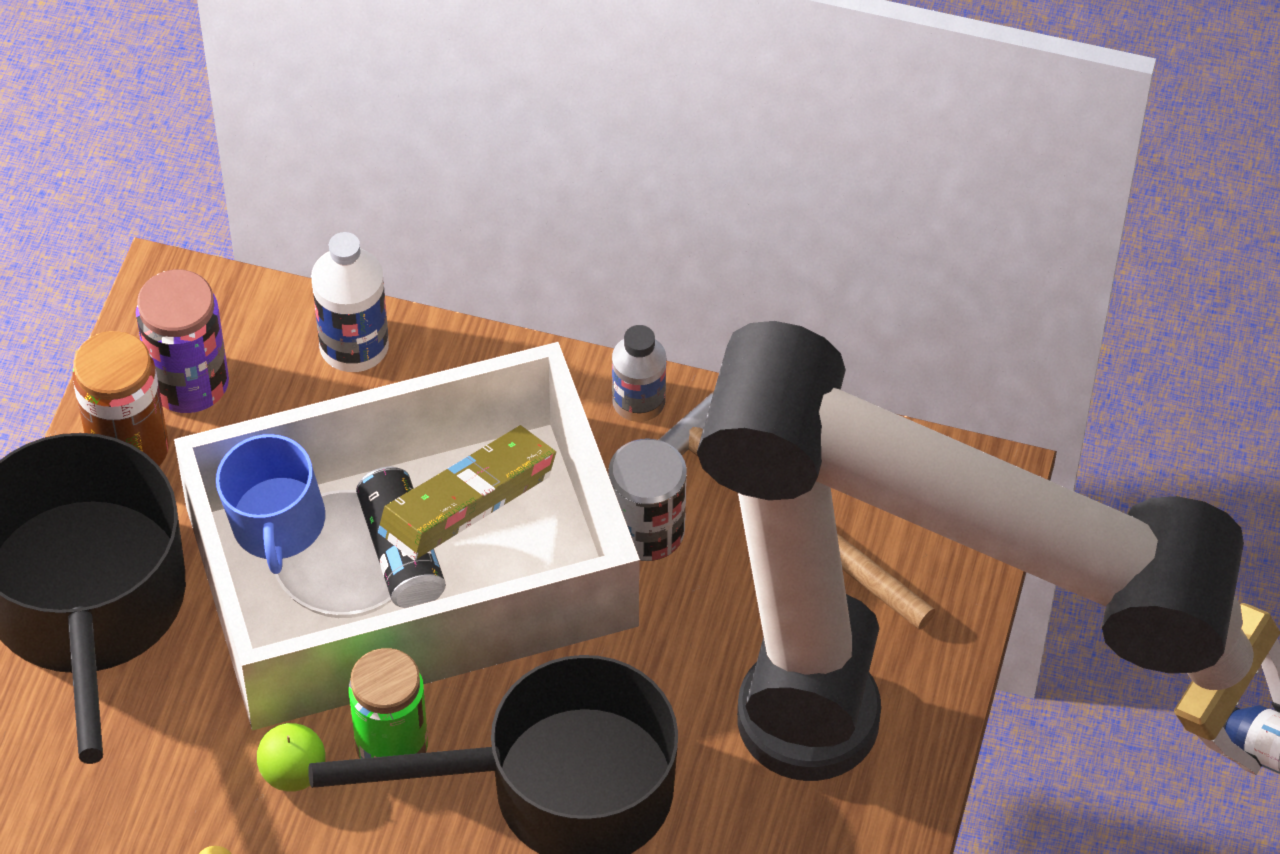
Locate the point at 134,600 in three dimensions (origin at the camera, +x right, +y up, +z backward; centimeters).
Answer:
(-46.9, -16.1, -340.6)

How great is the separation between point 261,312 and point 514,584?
49.2 centimetres

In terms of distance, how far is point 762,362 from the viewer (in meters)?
3.014

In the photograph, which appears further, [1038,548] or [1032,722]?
[1032,722]

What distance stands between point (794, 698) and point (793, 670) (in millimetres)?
26

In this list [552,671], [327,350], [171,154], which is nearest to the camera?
[552,671]

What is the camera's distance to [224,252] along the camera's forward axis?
487.4 centimetres

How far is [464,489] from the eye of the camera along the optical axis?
11.367ft

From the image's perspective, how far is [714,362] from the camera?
161.53 inches

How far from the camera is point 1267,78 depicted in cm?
505.3

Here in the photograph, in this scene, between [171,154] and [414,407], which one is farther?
[171,154]

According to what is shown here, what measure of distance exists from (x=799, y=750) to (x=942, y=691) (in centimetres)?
16.6

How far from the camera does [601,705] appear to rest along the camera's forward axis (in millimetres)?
3442

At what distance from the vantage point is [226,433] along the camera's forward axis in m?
3.485

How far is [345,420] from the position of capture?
3.518m

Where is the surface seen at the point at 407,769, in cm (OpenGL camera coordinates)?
(-20.9, -30.8, -329.7)

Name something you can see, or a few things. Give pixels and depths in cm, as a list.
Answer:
- pot [86, 562]: 353.9 cm
- mug [271, 498]: 352.0 cm

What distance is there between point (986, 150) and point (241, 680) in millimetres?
920
